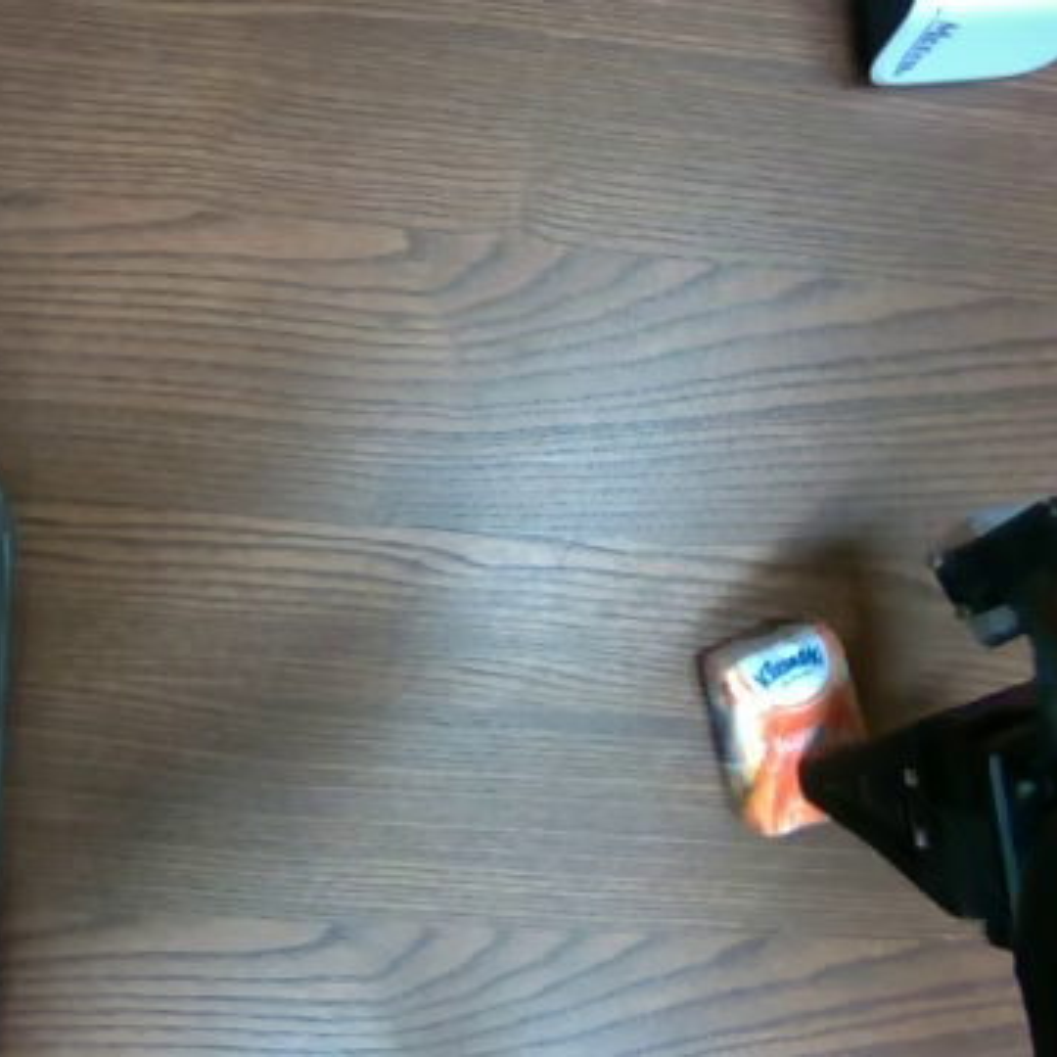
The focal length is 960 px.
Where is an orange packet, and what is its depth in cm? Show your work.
Position in the image: (779, 679)
Edges: (764, 629), (812, 822)
Apparent size = sqrt((812 - 764)^2 + (822 - 629)^2) = 199 px
True size ≈ 7.9 cm
Distance = focal length * true size / apparent size = 960 * 7.9 / 199 = 38.1 cm
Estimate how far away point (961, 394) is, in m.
0.415
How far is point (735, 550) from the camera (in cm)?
40.5
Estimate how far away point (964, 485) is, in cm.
41.4
